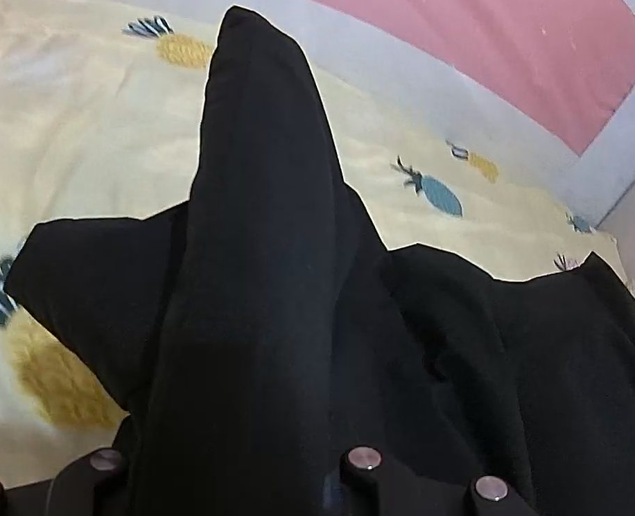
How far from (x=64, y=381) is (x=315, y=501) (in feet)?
0.822

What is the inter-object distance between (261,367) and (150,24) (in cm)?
76.8

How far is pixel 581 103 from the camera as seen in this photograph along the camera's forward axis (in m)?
0.963

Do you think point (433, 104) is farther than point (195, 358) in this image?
Yes

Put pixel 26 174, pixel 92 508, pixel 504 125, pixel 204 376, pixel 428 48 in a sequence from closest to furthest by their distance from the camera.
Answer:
pixel 92 508, pixel 204 376, pixel 26 174, pixel 428 48, pixel 504 125

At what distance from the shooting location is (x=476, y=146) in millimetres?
1028

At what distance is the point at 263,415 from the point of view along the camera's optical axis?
78mm

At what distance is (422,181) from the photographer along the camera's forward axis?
778 millimetres

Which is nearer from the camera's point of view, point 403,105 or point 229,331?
point 229,331

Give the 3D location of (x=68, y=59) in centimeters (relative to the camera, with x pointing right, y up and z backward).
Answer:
(-34.6, 29.6, -49.5)

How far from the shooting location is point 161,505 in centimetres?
6.3

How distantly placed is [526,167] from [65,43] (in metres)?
1.138

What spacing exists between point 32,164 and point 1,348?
0.710ft

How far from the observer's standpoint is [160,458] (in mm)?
68

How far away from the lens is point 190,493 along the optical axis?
6.5 centimetres

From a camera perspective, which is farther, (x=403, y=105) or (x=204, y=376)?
(x=403, y=105)

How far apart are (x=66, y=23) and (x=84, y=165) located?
37.5cm

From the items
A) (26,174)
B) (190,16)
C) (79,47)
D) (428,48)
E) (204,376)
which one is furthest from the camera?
(428,48)

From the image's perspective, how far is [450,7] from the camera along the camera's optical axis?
0.765 m

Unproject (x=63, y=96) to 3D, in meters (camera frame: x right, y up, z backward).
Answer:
(-0.314, 0.212, -0.448)

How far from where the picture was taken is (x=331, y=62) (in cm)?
83.0

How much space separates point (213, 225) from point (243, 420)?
46mm

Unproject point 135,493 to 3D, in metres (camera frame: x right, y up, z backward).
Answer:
(-0.031, -0.043, -0.064)
